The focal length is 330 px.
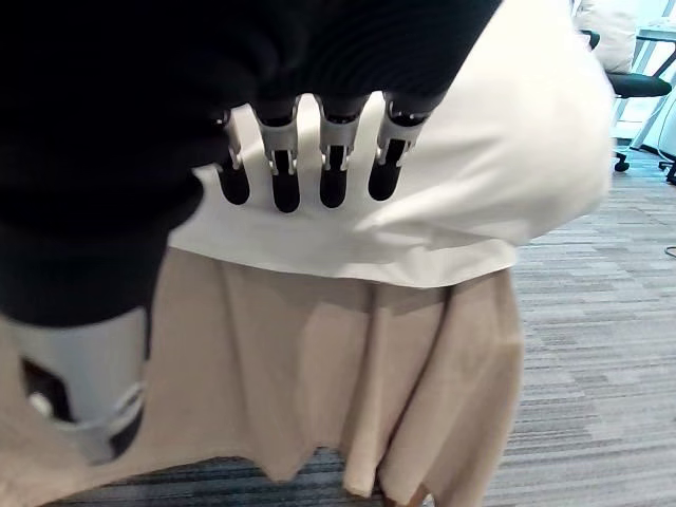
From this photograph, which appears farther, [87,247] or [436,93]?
[436,93]

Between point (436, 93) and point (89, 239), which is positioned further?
point (436, 93)

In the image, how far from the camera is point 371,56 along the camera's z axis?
6.2 cm

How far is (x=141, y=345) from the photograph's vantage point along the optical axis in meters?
0.07

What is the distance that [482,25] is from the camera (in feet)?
0.20

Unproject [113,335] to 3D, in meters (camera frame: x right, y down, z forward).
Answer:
(-0.041, 0.012, 0.064)

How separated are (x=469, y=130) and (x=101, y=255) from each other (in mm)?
172

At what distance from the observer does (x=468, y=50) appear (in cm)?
6.7

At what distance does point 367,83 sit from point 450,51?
17mm

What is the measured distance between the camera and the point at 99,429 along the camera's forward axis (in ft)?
0.24

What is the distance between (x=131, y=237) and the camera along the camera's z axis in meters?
0.05

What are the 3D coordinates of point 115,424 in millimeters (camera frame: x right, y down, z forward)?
(-49, 34, 76)

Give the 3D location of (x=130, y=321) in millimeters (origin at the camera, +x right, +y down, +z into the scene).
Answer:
(-39, 9, 65)

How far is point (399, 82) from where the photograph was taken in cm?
7.1

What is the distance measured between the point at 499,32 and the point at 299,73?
0.16 metres

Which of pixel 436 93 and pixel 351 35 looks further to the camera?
pixel 436 93

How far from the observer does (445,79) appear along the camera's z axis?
2.91 inches

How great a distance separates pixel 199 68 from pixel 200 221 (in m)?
0.13

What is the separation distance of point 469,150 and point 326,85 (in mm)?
131

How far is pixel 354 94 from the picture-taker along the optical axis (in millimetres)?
72

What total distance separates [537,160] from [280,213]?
13.9cm
